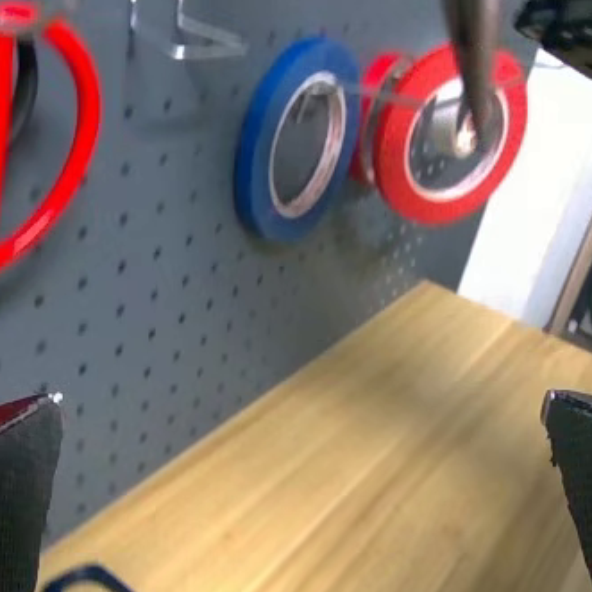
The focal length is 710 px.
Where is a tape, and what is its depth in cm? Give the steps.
Location: (310, 74)
Edges: (272, 238), (322, 38)
Size in pixels = sqrt((322 - 272)^2 + (238 - 38)^2) = 206 px
Physical size: about 10.5 cm
Distance = focal length * physical size / size in pixels = 710 * 10.5 / 206 = 36.2 cm
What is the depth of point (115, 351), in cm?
35.4
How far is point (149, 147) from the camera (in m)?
0.30
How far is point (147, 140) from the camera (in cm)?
30.0
